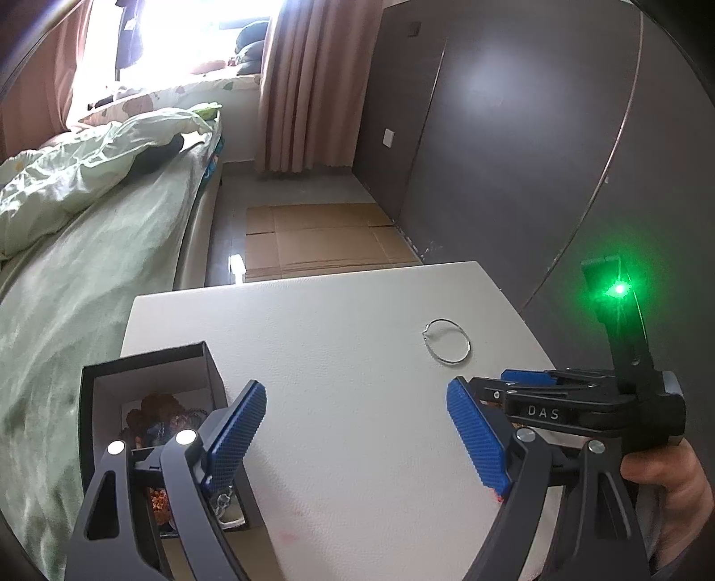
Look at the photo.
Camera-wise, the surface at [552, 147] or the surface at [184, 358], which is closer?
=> surface at [184, 358]
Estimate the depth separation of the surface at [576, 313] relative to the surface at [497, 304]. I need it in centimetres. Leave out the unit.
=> 17.9
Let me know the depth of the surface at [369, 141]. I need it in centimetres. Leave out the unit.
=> 133.7
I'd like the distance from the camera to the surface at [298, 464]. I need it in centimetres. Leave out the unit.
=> 16.6
